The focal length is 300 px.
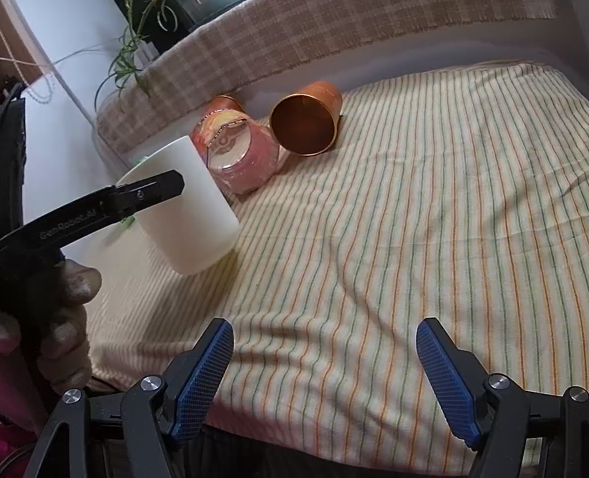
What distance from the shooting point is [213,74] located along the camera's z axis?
17.40 inches

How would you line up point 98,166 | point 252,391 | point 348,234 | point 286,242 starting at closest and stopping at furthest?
point 252,391 < point 348,234 < point 286,242 < point 98,166

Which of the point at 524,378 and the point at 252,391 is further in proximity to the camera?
the point at 252,391

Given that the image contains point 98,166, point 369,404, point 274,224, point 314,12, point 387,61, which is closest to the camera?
point 369,404

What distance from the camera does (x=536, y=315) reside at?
0.371 feet

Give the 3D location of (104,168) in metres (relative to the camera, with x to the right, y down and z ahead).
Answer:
(-0.491, -0.177, 0.641)

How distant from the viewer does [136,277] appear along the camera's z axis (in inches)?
13.11

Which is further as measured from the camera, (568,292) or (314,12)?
(314,12)

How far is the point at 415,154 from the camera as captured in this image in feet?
0.79

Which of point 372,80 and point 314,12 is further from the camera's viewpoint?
point 372,80

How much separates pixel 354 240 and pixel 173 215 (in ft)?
0.42

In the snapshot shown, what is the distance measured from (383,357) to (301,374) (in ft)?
0.16

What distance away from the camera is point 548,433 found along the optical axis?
0.05 m

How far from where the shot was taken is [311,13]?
325 mm

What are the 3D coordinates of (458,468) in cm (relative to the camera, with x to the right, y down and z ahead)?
(7.2, 10.7, 9.2)

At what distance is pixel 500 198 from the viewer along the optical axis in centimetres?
16.5

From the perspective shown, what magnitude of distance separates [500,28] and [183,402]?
47.8 centimetres

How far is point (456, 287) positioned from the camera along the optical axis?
148mm

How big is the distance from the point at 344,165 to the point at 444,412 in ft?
0.78

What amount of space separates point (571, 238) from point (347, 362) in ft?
0.51

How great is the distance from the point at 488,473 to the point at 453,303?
0.388ft

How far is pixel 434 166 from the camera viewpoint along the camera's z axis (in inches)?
8.59

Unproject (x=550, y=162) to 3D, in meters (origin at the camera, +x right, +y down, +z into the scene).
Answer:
(0.189, -0.059, 0.158)
